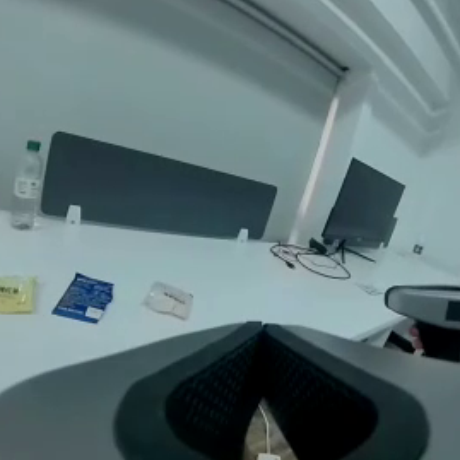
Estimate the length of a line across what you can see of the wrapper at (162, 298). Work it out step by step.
Actual span ≈ 8.7 cm
Endpoints: (147, 293), (190, 307)
Span in the image = √((190 - 147)² + (307 - 293)²) = 45 px
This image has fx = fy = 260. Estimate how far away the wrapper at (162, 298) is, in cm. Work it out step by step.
Depth = focal length · actual span / span in the image = 260 · 8.7 / 45 = 50.3 cm
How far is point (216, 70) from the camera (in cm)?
104.8
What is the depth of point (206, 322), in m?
0.462
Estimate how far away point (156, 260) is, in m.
0.630
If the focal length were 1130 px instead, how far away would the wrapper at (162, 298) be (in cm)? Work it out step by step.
Depth = focal length · actual span / span in the image = 1130 · 8.7 / 45 = 218.5 cm
